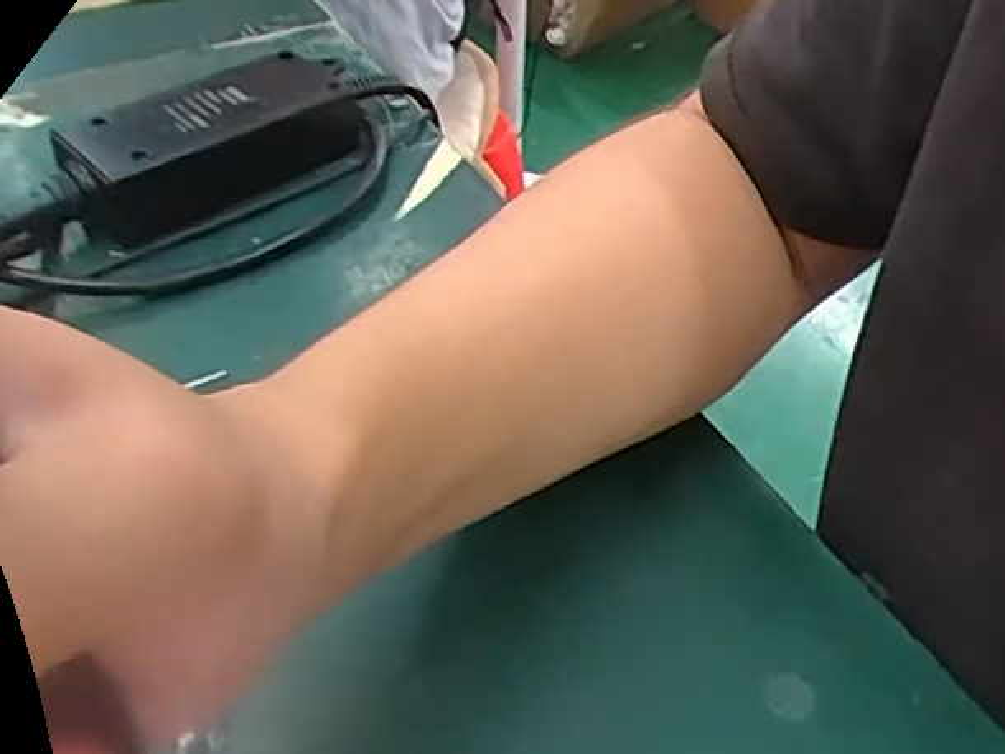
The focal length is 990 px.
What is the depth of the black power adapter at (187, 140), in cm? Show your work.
Edges: (82, 211), (357, 106)
Physical size ≈ 12.3 cm
Size in pixels = sqrt((357 - 82)^2 + (211 - 106)^2) = 294 px
Distance = focal length * physical size / size in pixels = 990 * 12.3 / 294 = 41.4 cm
